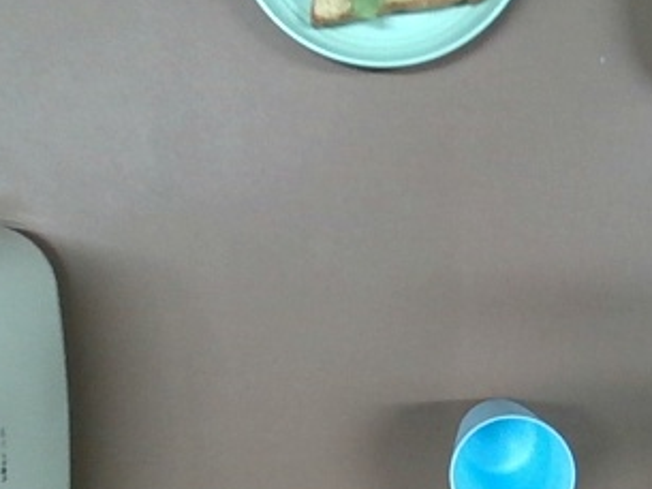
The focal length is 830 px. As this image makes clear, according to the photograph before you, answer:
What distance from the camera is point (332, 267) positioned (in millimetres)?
583

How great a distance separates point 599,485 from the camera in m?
0.581

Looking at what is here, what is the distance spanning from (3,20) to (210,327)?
0.254 meters

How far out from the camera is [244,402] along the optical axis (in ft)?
1.943

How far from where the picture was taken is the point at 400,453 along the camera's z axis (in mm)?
588

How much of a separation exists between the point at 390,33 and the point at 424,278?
169 mm

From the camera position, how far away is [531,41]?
566mm

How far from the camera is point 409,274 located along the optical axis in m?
0.580

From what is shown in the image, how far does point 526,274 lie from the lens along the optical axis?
57.5 cm

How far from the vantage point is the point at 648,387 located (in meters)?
0.575

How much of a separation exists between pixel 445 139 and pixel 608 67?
12.1 cm

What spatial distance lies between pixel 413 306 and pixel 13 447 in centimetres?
27.3

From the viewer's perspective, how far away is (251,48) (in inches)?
22.69

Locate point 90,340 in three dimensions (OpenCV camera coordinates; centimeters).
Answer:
(-16.7, 6.9, 59.5)

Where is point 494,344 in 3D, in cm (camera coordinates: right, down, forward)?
(12.0, 7.1, 58.0)

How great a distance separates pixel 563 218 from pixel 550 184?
0.025 m

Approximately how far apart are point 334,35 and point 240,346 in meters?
0.225

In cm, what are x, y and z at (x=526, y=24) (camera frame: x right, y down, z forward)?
(13.7, -14.9, 56.5)
